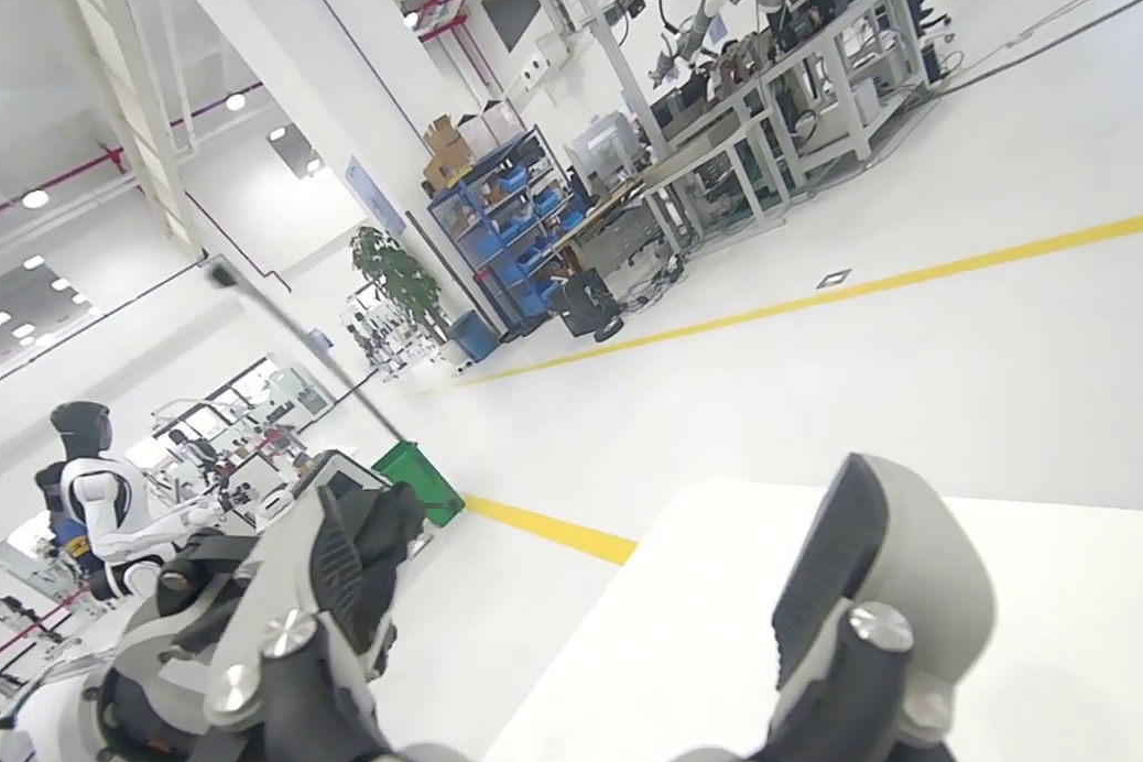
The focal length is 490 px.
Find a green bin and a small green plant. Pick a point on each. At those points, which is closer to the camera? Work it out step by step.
Green bin: at (404, 465), depth: about 249.4 cm
Small green plant: at (380, 259), depth: about 508.4 cm
Compare the depths: 249.4 < 508.4
Closer: green bin
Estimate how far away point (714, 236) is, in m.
3.867
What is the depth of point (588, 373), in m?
3.214
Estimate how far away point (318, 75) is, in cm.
409.2
